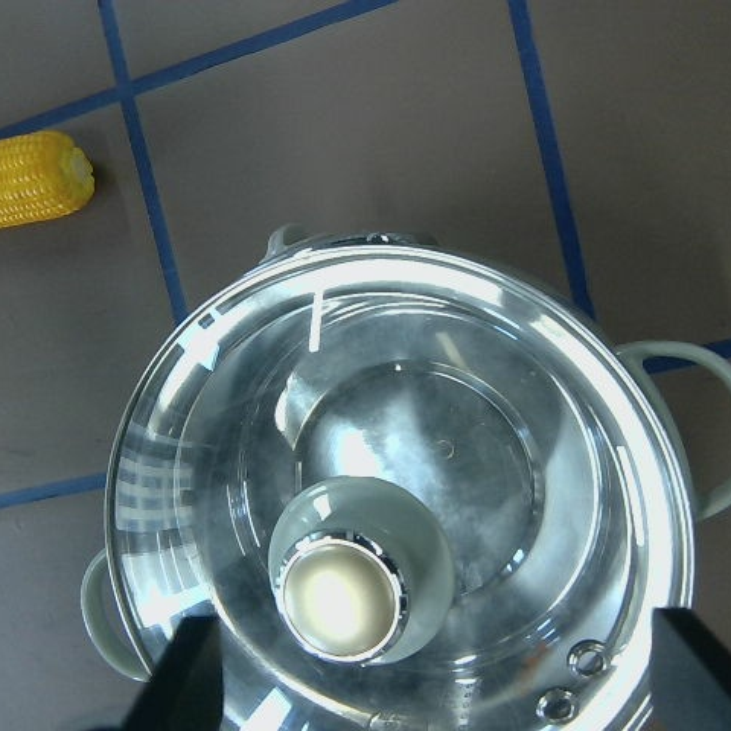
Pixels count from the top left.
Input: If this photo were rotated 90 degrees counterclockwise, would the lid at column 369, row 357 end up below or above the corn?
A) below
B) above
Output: B)
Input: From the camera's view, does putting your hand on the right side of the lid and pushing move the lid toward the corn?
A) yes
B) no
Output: A)
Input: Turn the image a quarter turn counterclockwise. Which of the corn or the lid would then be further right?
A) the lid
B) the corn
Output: A)
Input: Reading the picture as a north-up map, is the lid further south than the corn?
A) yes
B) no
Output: A)
